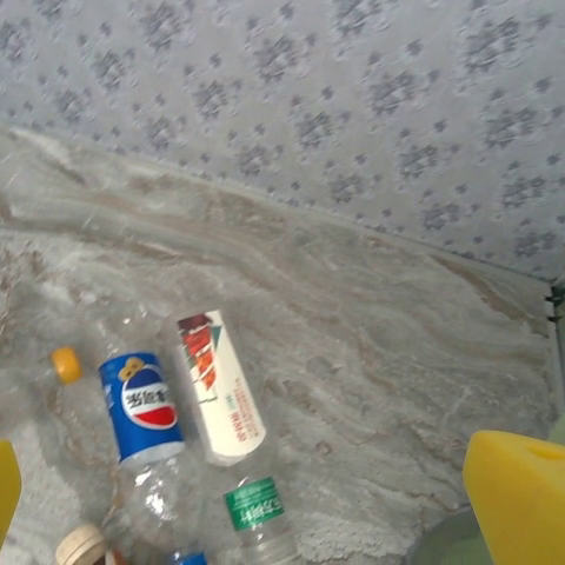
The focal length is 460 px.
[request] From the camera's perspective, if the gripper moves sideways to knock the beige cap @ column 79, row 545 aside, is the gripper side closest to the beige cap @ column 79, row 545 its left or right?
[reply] Left
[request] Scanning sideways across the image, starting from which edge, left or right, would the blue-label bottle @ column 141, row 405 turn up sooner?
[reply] Left
